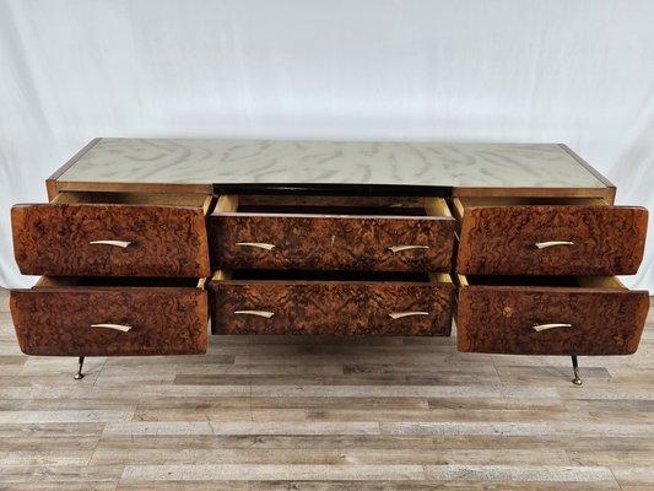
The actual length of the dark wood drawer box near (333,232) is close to 0.7 metres.
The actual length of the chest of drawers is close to 1.9 metres.
